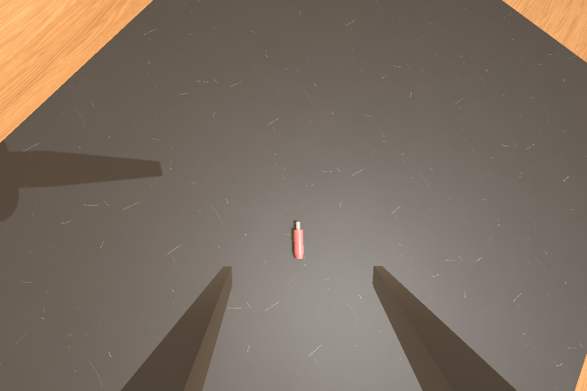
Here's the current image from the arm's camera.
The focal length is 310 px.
<question>what's the forward distance to pixel (210, 150) from the fingertips along the tool axis
No need to be exact.</question>
<answer>28cm</answer>
<question>if the hand moves 12cm straight ahead, does it still fall short of the plug</question>
<answer>yes</answer>
<question>Check the wrist cam and decide if the hand goes up or down to aim at pixel (312, 64).</question>
<answer>up</answer>
